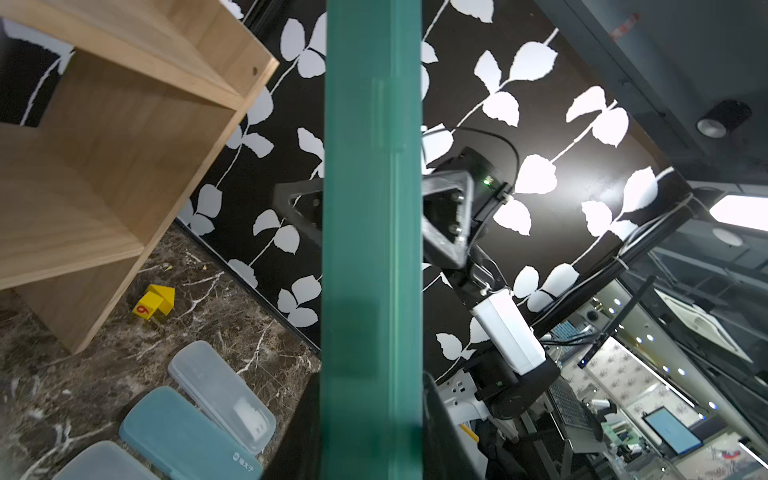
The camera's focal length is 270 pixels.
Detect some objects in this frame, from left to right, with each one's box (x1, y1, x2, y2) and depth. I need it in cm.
- wooden shelf: [0, 0, 244, 110], 19.2 cm
- yellow block: [132, 292, 164, 320], 48.4 cm
- yellow block: [147, 284, 175, 315], 52.3 cm
- clear plastic case: [168, 340, 276, 456], 48.1 cm

